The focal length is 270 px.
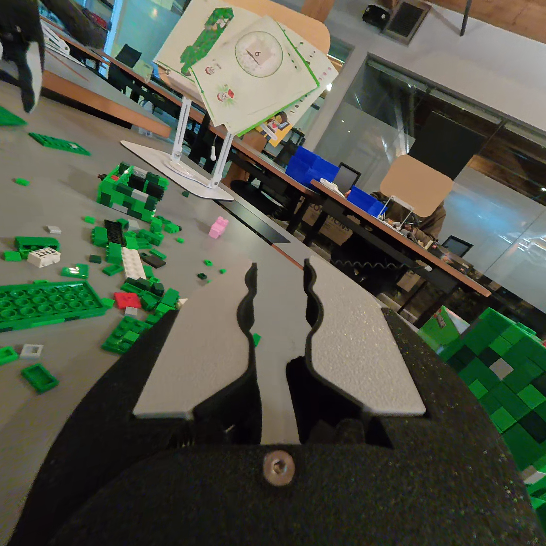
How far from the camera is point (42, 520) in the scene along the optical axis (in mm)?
47

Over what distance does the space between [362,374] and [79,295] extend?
19.9 centimetres

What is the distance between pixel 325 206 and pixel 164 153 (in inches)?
49.02

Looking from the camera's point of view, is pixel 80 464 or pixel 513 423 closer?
pixel 80 464

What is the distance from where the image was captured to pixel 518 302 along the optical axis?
3.060 metres

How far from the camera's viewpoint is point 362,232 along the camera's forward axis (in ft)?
5.508

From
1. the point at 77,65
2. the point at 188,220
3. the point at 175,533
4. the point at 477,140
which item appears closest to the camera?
the point at 175,533

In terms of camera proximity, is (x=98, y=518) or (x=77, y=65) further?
(x=77, y=65)

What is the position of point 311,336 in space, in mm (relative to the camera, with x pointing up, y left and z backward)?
(-20, -12, -82)

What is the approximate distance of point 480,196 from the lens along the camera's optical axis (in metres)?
3.130

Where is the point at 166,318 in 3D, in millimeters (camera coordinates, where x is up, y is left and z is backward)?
(-15, 35, -91)

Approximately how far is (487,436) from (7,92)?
735mm

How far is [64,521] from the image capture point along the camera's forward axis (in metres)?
0.046

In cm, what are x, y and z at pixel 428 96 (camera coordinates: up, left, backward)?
(217.2, -192.6, -331.8)

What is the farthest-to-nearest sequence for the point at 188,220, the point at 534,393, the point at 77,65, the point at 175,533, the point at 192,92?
the point at 77,65 > the point at 192,92 > the point at 188,220 > the point at 534,393 > the point at 175,533

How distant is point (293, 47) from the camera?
497 mm

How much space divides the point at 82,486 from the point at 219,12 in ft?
2.556

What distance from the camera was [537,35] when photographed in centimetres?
266.4

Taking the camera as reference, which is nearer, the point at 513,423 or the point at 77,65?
the point at 513,423

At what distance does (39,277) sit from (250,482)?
221 mm

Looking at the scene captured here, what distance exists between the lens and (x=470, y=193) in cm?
317.5

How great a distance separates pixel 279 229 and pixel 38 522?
65.8 cm

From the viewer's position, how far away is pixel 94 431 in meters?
0.060
